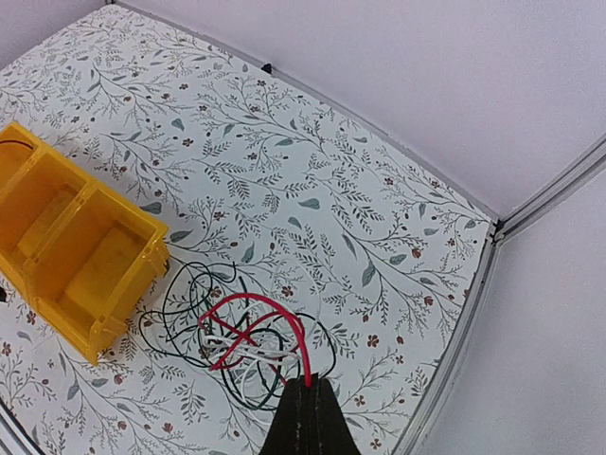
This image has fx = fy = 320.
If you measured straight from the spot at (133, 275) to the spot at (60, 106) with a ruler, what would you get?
The distance is about 0.435 m.
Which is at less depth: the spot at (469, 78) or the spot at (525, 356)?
The spot at (525, 356) is nearer.
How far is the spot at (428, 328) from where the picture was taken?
It's 0.409 m away.
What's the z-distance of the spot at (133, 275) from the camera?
Depth: 0.299 m.
